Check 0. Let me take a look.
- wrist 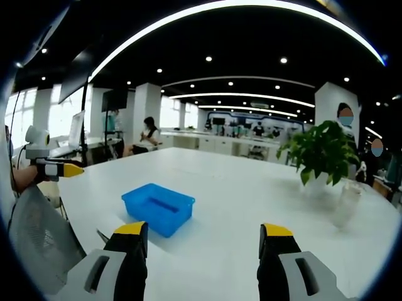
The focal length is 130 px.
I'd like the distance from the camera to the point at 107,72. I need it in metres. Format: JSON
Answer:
{"estimate_m": 2.37}
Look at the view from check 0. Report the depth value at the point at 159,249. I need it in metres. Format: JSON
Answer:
{"estimate_m": 0.21}
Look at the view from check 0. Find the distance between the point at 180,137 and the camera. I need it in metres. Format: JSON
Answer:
{"estimate_m": 3.51}
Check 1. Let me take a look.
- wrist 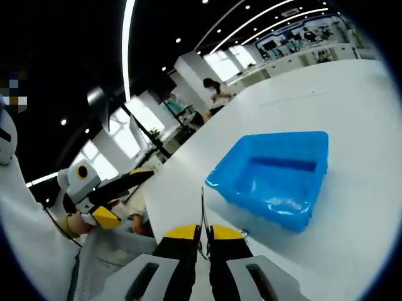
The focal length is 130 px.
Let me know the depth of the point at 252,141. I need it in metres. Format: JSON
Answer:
{"estimate_m": 0.23}
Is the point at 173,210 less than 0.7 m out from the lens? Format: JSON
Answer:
{"estimate": true}
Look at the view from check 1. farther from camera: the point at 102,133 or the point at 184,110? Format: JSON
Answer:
{"estimate": "point at 102,133"}
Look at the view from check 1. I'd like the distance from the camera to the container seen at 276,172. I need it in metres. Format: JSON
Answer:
{"estimate_m": 0.19}
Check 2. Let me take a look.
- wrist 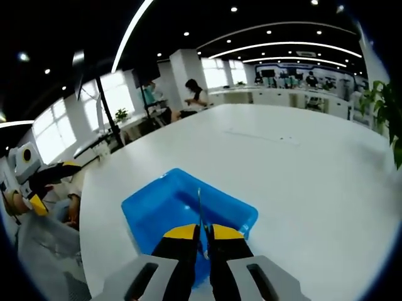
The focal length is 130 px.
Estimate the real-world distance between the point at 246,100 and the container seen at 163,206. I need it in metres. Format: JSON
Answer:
{"estimate_m": 3.73}
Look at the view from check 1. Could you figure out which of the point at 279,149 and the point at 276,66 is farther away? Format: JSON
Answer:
{"estimate": "point at 276,66"}
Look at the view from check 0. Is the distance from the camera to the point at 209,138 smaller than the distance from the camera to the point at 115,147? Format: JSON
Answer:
{"estimate": false}
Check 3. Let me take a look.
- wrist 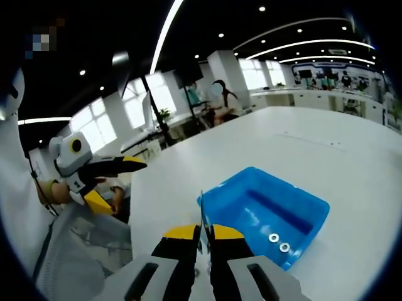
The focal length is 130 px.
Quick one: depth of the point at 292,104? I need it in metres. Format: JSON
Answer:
{"estimate_m": 2.76}
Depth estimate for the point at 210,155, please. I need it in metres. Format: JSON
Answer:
{"estimate_m": 0.47}
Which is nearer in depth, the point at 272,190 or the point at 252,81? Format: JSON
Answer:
{"estimate": "point at 272,190"}
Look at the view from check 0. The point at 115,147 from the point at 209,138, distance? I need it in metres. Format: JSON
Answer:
{"estimate_m": 1.96}
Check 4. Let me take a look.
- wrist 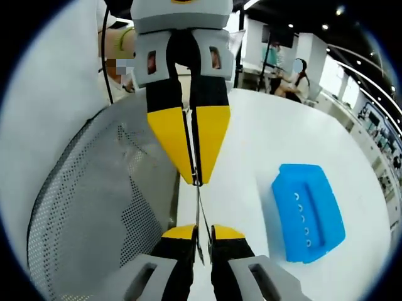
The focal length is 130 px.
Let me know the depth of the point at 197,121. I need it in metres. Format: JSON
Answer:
{"estimate_m": 0.07}
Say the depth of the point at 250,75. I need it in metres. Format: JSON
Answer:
{"estimate_m": 2.10}
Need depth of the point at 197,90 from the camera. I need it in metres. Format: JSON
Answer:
{"estimate_m": 0.07}
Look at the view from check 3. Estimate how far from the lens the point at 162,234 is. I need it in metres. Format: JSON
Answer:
{"estimate_m": 0.22}
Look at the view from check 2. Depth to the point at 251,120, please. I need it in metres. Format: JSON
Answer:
{"estimate_m": 0.56}
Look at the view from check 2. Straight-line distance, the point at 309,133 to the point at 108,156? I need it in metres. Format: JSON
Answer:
{"estimate_m": 0.87}
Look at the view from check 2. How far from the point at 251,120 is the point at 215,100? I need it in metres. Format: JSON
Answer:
{"estimate_m": 2.80}
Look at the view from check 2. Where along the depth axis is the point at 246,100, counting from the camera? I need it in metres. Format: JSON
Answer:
{"estimate_m": 3.26}
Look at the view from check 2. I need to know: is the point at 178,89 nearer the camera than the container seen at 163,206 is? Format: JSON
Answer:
{"estimate": false}
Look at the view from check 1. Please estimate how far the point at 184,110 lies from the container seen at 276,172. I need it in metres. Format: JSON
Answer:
{"estimate_m": 1.81}
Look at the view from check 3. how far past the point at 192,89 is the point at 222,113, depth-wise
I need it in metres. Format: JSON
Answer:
{"estimate_m": 0.34}
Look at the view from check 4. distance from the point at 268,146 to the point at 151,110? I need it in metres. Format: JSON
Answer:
{"estimate_m": 0.31}
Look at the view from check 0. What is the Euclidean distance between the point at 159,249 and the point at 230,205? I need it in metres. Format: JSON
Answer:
{"estimate_m": 0.26}
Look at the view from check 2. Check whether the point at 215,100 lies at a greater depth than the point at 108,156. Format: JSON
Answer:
{"estimate": true}
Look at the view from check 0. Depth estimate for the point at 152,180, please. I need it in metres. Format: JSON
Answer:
{"estimate_m": 0.53}
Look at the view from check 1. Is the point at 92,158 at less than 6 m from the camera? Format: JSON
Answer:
{"estimate": true}
